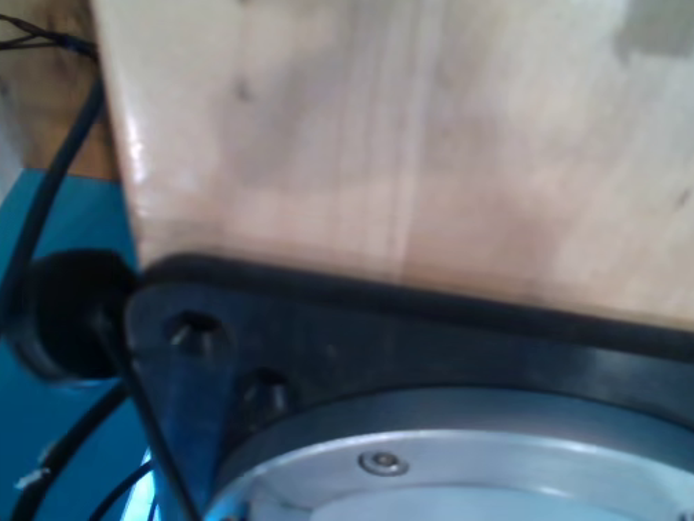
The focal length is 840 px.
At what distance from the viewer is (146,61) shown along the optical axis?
111 mm

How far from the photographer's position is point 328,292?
0.134 m

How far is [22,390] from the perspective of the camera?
922mm

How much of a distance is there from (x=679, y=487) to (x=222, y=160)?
0.288 ft

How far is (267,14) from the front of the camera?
0.104 metres

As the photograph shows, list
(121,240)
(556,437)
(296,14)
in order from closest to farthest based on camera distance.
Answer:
(296,14)
(556,437)
(121,240)

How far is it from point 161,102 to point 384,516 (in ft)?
0.243

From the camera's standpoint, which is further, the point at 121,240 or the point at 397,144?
the point at 121,240

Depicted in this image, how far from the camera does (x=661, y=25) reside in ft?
0.323

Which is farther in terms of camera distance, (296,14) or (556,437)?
(556,437)

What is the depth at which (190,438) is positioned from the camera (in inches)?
6.52

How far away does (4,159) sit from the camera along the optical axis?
1245mm

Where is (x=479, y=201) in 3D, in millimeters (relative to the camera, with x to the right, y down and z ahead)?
(19, -8, 120)

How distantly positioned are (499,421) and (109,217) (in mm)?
1031

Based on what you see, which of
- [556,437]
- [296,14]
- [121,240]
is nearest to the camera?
[296,14]

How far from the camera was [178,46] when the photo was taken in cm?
10.9

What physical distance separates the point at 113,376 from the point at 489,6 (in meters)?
0.095

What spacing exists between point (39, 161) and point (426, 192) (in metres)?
1.215

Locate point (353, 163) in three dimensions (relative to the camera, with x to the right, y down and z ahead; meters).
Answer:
(0.001, -0.014, 0.118)

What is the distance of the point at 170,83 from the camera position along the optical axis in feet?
0.370

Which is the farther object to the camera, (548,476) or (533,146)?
(548,476)

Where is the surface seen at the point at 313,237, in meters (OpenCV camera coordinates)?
(-0.005, -0.004, 0.129)
